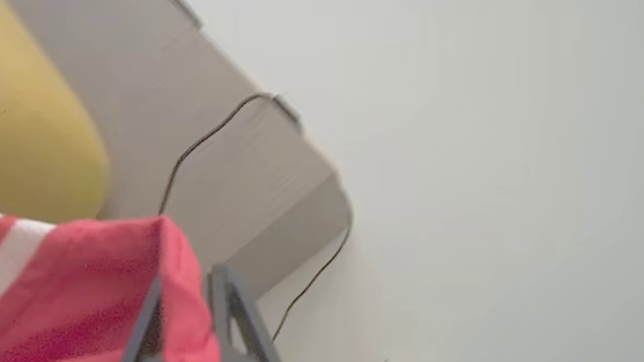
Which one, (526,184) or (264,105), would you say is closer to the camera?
(264,105)

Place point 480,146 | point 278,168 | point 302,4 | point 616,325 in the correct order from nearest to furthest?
point 278,168 < point 616,325 < point 480,146 < point 302,4

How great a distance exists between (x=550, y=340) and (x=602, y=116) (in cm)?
38.0

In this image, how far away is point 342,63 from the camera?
3.707 feet

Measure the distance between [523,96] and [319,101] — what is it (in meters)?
0.342

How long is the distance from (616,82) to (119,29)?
0.822 metres

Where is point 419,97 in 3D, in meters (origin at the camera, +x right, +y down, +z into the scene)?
(0.165, -0.146, 1.084)

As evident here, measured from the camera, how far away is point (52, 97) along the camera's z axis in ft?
2.192

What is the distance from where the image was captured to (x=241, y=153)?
2.618 feet

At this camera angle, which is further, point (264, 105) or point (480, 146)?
point (480, 146)

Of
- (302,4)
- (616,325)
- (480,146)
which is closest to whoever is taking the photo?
(616,325)

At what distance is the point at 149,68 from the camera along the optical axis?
2.839ft

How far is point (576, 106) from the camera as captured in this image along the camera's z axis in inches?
41.28

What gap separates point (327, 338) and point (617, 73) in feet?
2.129

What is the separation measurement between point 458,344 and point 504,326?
73mm

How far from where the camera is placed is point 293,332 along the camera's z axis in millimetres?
949

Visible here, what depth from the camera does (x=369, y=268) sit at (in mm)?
977

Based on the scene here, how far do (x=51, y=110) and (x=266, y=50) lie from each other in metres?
0.582

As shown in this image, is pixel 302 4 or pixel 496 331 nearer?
pixel 496 331

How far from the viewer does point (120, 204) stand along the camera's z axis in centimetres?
78.3

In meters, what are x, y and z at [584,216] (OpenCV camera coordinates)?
(0.399, 0.059, 0.977)

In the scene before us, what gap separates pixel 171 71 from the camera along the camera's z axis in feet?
2.813

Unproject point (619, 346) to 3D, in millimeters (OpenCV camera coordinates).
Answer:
(423, 242, 897)
